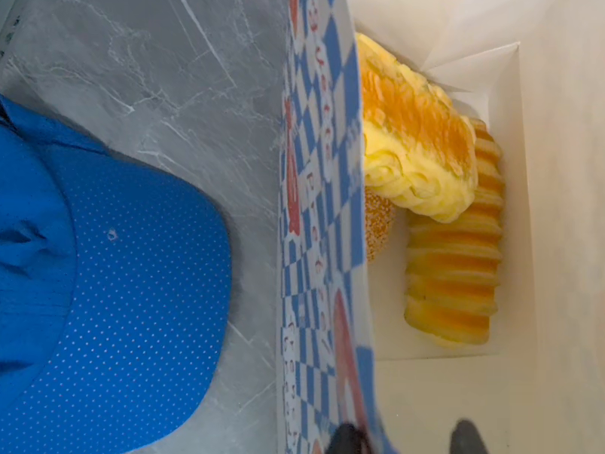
> Which one is closer up, the blue cap near (90, 285) or the fake bread near (416, 136)? Answer in a sentence.
The nearer to the camera, of the blue cap near (90, 285) and the fake bread near (416, 136), is the fake bread.
> Which is closer to the camera if you compare the point at (500, 199) and the point at (438, 170)? Answer in a sentence.
From the camera's viewpoint, the closer of the point at (500, 199) and the point at (438, 170) is the point at (438, 170).
> Depth reading at the ridged striped loaf near (453, 270)? Answer in a sentence.
Along the camera's viewing axis, the ridged striped loaf near (453, 270) is 297 millimeters out.
> Looking at this photo, what's the depth of the point at (172, 52)? Answer in a sentence.
The point at (172, 52) sits 382 millimeters from the camera.
